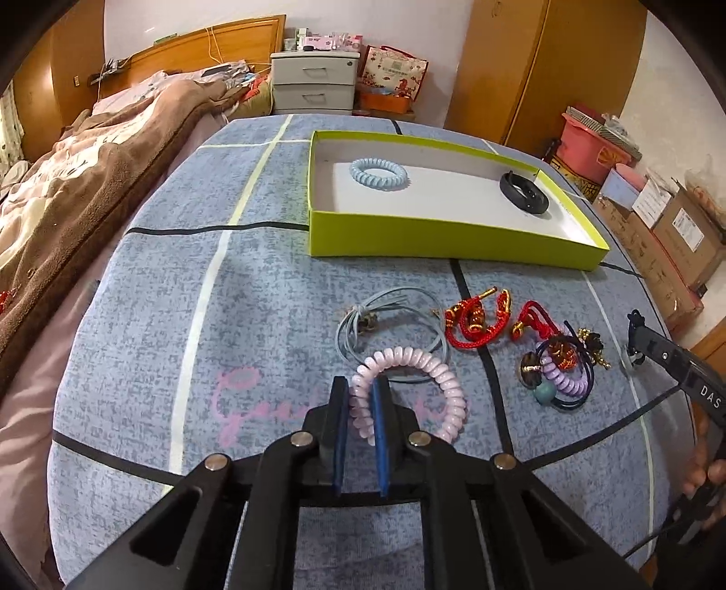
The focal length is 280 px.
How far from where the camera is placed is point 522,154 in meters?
0.373

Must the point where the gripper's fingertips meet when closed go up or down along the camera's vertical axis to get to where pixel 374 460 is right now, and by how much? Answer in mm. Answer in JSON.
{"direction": "down", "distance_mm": 28}

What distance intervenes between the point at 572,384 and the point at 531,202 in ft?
0.638

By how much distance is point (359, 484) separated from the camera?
10.0cm

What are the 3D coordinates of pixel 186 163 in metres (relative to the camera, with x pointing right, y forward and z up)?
(-0.191, 0.234, 0.166)

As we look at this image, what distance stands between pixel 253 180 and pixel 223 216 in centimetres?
5.6

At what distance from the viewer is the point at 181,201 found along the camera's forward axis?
192 millimetres

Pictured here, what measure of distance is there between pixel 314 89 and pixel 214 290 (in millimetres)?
1295

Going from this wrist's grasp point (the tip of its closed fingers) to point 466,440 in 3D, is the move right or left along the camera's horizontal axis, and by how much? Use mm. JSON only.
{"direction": "right", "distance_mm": 50}

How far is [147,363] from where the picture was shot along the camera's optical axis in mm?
114

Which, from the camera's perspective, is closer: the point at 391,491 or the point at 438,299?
the point at 391,491

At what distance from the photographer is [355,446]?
11.1cm

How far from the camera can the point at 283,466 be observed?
0.061 metres

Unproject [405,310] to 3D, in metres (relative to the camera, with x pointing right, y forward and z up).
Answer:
(0.026, 0.154, 0.001)

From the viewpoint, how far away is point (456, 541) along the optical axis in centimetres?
3.9

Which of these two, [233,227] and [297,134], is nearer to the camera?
[233,227]

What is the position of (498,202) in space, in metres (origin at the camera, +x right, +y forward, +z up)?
(0.142, 0.242, 0.112)

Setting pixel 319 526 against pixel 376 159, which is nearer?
pixel 319 526

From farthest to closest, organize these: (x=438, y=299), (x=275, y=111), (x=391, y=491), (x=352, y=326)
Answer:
(x=275, y=111) → (x=438, y=299) → (x=352, y=326) → (x=391, y=491)

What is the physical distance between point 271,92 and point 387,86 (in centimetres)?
64.7

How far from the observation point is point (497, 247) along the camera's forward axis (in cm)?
17.3

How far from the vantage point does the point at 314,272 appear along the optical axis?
16.1 cm

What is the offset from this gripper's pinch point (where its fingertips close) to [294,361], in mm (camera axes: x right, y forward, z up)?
(-31, 0, 12)

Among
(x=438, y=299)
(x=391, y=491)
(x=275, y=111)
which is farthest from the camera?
(x=275, y=111)

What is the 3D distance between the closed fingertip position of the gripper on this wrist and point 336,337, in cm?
2.7

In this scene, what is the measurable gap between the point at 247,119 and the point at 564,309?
0.461 m

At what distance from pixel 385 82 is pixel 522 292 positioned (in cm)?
158.3
